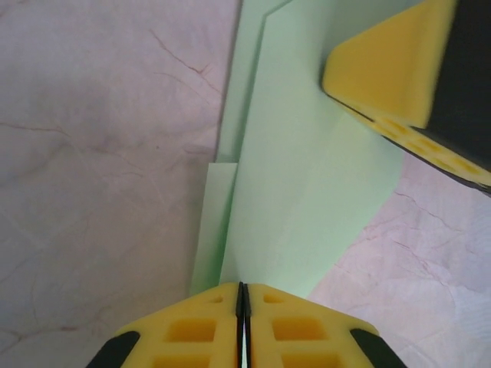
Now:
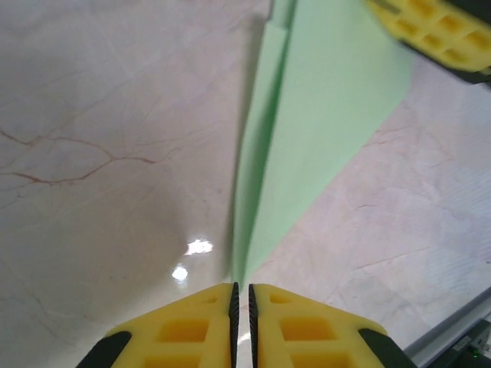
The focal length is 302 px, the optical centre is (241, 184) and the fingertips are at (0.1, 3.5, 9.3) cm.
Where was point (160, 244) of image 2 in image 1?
out of view
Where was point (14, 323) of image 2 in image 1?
out of view
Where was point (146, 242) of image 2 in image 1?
out of view
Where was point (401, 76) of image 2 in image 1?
[391, 165]
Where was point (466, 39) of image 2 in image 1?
[451, 160]
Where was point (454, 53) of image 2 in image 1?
[443, 163]
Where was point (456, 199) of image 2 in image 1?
[473, 272]
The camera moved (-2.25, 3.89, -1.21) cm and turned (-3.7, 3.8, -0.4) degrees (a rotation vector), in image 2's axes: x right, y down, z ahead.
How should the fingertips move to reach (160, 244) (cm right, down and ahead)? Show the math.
Same point in image 1: out of view, so can't triangulate
Depth ≈ 9.6 cm
Right of the camera = (x - centre x) · depth / focal length = (160 - 241) · 9.6 / 302 = -2.6 cm
Down from the camera = (y - centre y) · depth / focal length = (244 - 184) · 9.6 / 302 = 1.9 cm
Offset = (right, down, depth) - fingertips = (-2.6, 1.9, 9.6) - (0.1, 3.5, 9.3) = (-2.7, -1.6, 0.3) cm
Would the fingertips close on that exact spot? maybe
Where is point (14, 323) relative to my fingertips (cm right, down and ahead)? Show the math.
Same point in image 1: out of view, so can't triangulate
Depth ≈ 7.6 cm
Right of the camera = (x - centre x) · depth / focal length = (14 - 241) · 7.6 / 302 = -5.7 cm
Down from the camera = (y - centre y) · depth / focal length = (323 - 184) · 7.6 / 302 = 3.5 cm
Offset = (right, down, depth) - fingertips = (-5.7, 3.5, 7.6) - (0.1, 3.5, 9.3) = (-5.8, 0.0, -1.7) cm
Would the fingertips close on that exact spot? no
